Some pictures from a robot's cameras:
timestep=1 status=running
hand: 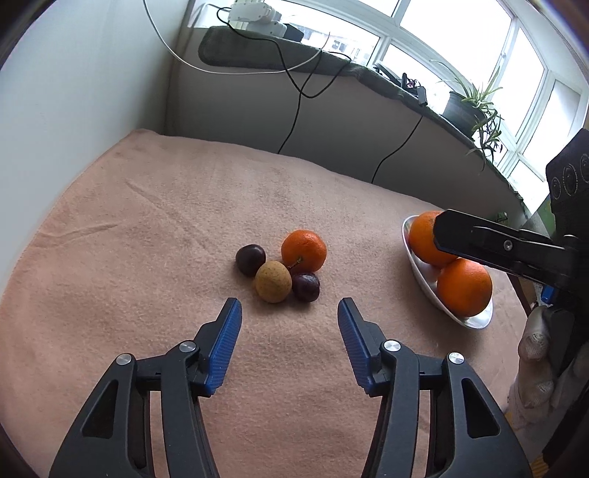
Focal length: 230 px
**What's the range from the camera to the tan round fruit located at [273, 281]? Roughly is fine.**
15 cm.

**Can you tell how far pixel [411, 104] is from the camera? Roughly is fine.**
Approximately 38 cm.

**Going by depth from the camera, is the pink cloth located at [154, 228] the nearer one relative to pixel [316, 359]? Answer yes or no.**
no

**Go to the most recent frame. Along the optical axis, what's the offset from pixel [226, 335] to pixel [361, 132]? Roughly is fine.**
Looks like 34 cm.

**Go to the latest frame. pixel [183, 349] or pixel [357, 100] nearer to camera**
The closer one is pixel [183, 349].

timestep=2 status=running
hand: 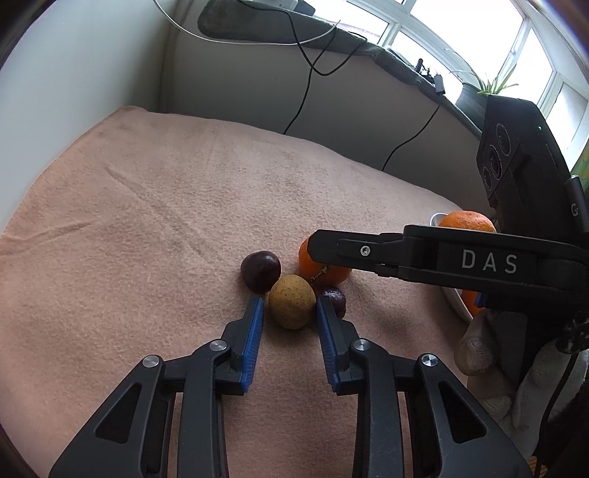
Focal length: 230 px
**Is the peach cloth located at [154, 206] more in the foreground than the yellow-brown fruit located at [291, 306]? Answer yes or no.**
no

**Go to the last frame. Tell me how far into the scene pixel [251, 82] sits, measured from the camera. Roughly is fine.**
Around 31 cm.

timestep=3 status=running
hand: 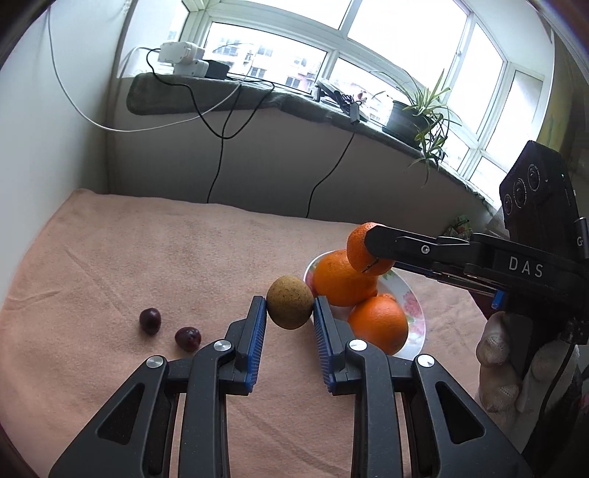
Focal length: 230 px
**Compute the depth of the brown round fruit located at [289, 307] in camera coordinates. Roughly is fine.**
It's about 12 cm away.

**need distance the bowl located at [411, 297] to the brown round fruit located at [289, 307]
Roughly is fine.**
Around 24 cm, point to point.

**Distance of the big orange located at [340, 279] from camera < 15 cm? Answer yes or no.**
no

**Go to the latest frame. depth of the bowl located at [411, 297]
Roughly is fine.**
The bowl located at [411, 297] sits about 28 cm away.

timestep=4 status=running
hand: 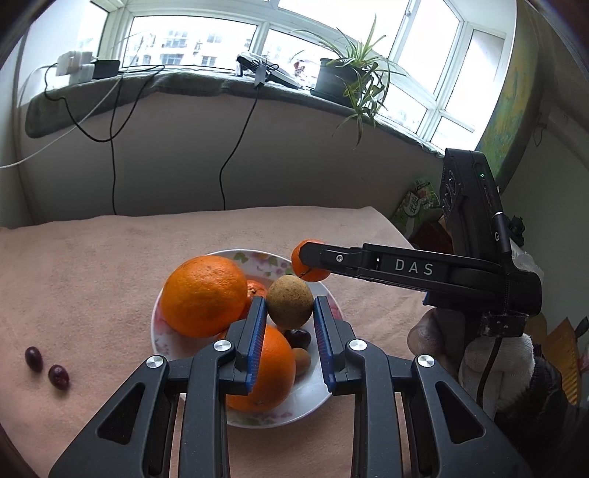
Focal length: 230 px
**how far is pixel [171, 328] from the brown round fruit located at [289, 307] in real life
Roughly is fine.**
I'd say 11 cm.

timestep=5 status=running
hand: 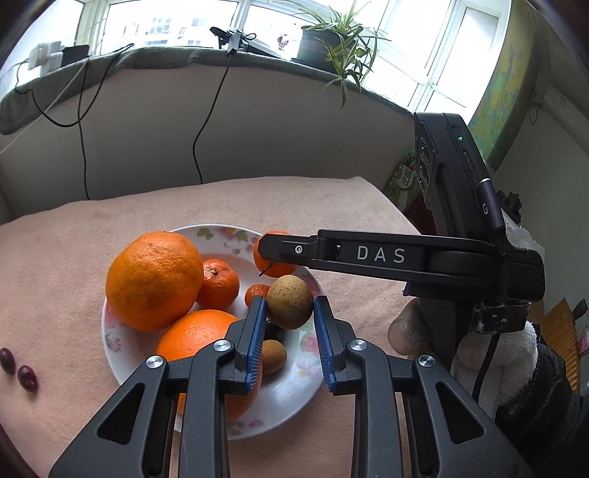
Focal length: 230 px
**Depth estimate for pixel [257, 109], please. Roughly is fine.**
It's about 37 cm away.

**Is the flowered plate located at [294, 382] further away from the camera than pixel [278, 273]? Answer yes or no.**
no

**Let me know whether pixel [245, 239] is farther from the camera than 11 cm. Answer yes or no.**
yes

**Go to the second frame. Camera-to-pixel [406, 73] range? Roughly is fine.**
Depth: 30 cm.

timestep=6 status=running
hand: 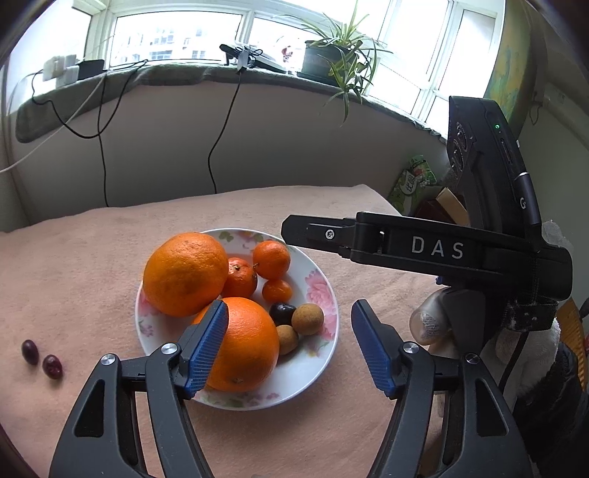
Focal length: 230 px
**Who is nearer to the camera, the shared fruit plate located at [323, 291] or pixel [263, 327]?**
That would be pixel [263, 327].

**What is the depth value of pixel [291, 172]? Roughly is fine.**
Around 53 cm.

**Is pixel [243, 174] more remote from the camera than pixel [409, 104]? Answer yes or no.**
no

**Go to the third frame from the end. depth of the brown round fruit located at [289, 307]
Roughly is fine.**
It's roughly 12 cm from the lens.

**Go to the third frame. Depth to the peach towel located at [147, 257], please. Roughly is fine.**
The camera is 23 cm from the peach towel located at [147, 257].

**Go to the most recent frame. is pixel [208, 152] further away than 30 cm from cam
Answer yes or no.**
yes

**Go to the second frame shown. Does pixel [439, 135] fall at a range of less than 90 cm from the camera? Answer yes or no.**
yes

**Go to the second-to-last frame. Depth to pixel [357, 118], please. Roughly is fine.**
That's 50 cm.

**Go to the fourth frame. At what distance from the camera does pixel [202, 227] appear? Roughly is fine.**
About 29 cm from the camera.

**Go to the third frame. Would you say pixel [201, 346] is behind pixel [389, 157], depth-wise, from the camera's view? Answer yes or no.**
no

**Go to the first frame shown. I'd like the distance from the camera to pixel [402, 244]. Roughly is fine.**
27 cm.

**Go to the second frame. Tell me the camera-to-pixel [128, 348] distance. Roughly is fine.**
Somewhere near 8 cm.

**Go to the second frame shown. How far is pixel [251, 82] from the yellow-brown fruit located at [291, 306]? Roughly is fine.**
Straight line: 38 cm.

